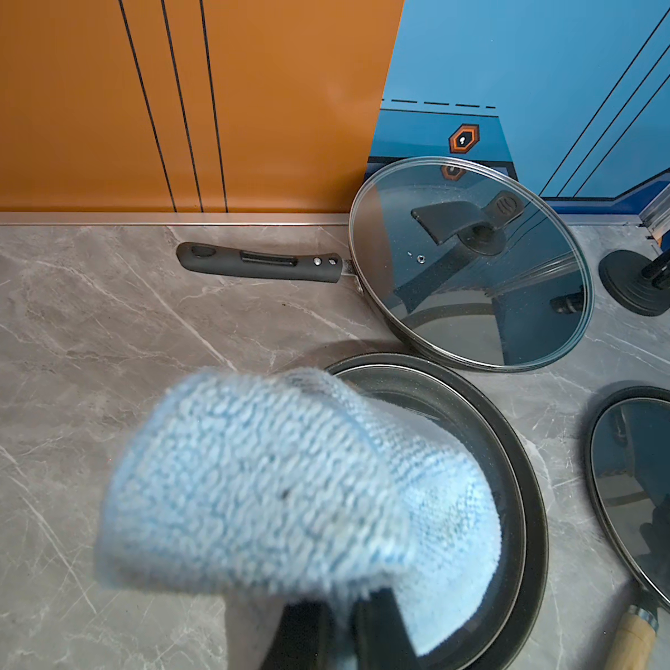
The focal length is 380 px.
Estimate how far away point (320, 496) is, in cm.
7.2
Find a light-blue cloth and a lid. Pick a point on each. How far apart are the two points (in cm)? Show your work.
Light-blue cloth: at (285, 487), depth ≈ 7.3 cm
Lid: at (471, 263), depth ≈ 45.1 cm
Offset in the image plane ≈ 19.5 cm
Depth offset = 45.1 − 7.3 = 37.8 cm
Total distance = √(offset in the image plane² + depth offset²) = √(19.5² + 37.8²) = 42.5 cm
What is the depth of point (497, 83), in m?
0.476
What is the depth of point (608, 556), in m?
0.396
